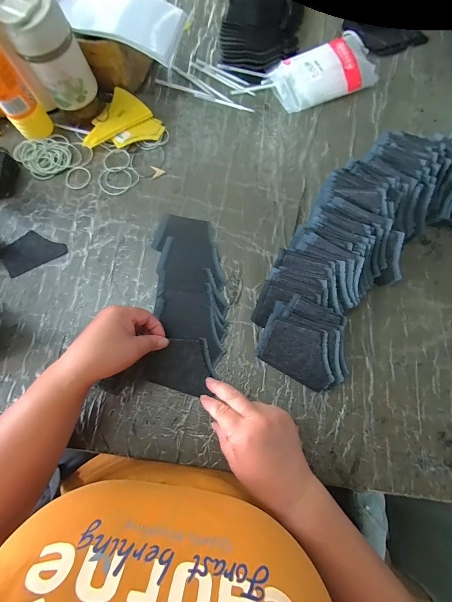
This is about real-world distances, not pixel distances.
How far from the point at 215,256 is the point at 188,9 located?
0.53 m

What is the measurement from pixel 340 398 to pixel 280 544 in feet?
0.60

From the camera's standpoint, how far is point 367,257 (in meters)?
0.36

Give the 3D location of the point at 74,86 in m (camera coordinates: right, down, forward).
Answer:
(-0.226, -0.320, 0.412)

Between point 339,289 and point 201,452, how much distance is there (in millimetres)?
278

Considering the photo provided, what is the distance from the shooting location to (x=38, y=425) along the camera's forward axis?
0.28 meters

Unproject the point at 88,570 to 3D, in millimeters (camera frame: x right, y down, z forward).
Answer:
(-90, 175, 179)

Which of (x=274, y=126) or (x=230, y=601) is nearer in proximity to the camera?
(x=230, y=601)

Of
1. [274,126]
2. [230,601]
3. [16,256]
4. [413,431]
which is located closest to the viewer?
[230,601]

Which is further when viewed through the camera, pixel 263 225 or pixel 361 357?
pixel 263 225

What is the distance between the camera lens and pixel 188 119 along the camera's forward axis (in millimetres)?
487

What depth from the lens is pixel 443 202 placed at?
1.304 feet

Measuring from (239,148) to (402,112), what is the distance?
0.907 ft

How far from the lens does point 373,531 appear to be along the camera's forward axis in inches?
15.63

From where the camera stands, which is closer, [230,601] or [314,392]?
[230,601]

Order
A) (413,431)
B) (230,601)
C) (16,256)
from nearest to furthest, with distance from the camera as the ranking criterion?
(230,601) → (413,431) → (16,256)

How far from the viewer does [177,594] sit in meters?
0.18

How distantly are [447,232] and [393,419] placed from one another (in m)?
0.29

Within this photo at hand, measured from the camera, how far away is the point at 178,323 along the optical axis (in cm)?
38.2

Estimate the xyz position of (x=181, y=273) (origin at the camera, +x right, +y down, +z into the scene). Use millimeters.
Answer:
(-66, -40, 409)

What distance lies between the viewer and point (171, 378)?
36.6cm

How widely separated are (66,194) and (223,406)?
41.5 centimetres

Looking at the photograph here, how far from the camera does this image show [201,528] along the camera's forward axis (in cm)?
21.7
